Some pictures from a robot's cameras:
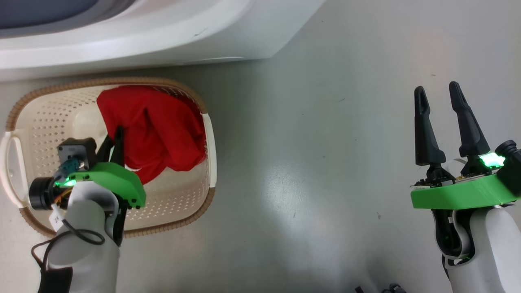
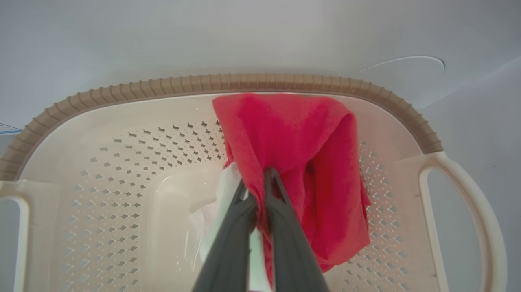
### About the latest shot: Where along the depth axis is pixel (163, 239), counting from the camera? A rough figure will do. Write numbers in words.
Two hundred fifty millimetres

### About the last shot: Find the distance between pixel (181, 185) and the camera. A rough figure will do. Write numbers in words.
Two hundred fifty-seven millimetres

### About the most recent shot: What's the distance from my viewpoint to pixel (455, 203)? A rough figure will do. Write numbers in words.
Two hundred ninety-nine millimetres

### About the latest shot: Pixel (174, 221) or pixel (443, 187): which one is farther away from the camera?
Pixel (443, 187)

